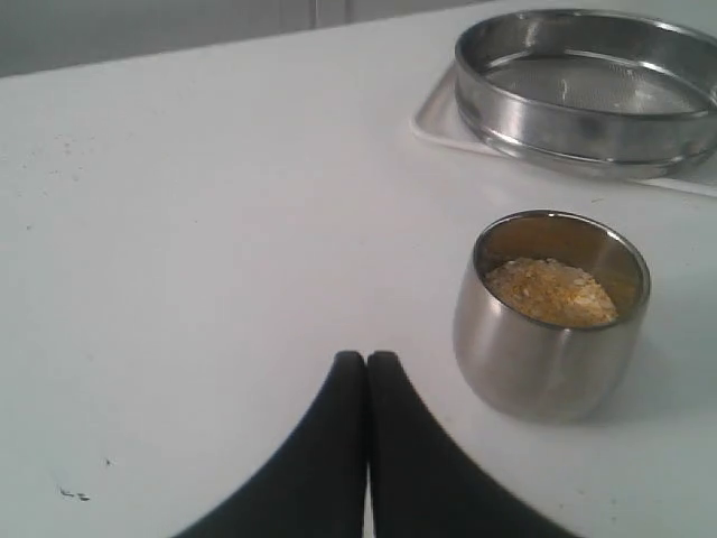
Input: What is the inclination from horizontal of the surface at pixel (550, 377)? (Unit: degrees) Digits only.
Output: 85
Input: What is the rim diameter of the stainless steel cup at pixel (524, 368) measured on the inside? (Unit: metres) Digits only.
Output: 0.063
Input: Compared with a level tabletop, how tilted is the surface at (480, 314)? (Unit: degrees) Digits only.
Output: 82
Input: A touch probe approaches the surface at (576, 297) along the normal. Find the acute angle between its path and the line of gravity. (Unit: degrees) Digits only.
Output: 6
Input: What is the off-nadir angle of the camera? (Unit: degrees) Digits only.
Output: 46
